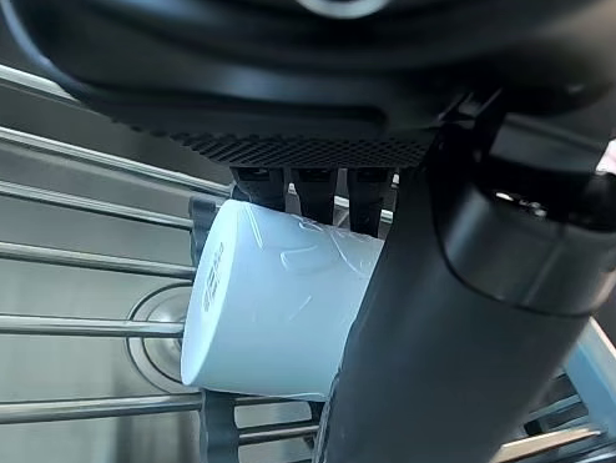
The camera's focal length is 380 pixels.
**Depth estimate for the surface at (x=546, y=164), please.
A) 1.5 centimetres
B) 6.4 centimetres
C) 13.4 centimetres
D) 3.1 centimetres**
B) 6.4 centimetres

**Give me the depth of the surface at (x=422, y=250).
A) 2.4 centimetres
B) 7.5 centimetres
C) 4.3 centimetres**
B) 7.5 centimetres

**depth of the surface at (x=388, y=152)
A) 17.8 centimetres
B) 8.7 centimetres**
B) 8.7 centimetres

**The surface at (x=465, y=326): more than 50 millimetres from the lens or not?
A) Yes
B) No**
A) Yes

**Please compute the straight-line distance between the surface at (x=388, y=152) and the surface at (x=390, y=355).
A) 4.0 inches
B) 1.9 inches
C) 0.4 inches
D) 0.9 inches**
B) 1.9 inches

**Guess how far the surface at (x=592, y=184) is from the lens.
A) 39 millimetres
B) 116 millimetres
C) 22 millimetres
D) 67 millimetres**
D) 67 millimetres

